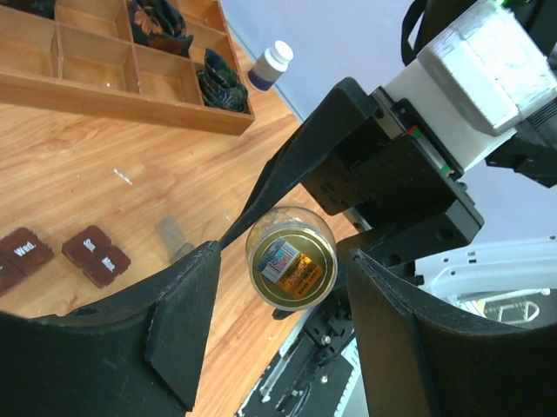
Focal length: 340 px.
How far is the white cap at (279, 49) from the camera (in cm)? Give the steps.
True size ~ 3.8 cm
Edge pixels: (274, 44), (290, 60)
Apparent size = sqrt((290 - 274)**2 + (60 - 44)**2) = 23 px
Distance from the camera = focal length * true size / apparent size = 340 * 3.8 / 23 = 56.2 cm
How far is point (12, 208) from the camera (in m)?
0.328
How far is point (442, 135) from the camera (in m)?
0.165
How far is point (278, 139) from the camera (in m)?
0.624
